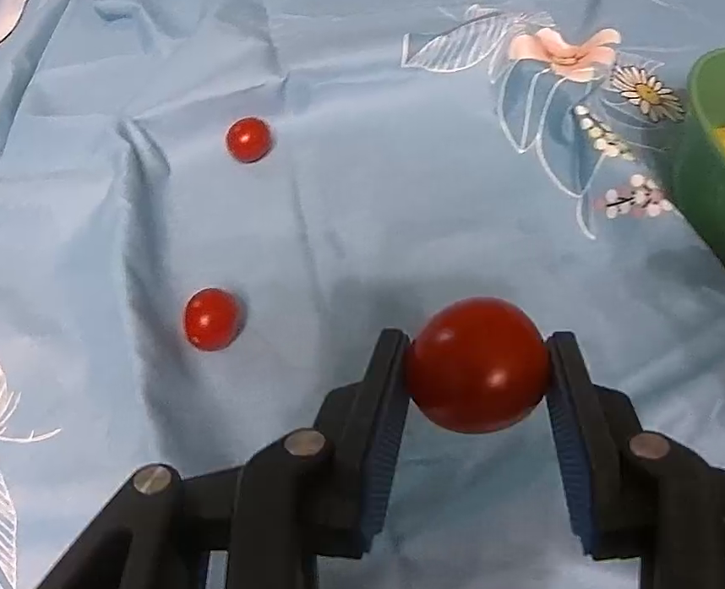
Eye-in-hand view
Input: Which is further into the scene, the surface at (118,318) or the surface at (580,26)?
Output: the surface at (580,26)
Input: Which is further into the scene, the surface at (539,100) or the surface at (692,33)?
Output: the surface at (692,33)
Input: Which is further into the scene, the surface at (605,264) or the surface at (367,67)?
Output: the surface at (367,67)
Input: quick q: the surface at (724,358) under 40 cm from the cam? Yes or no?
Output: yes
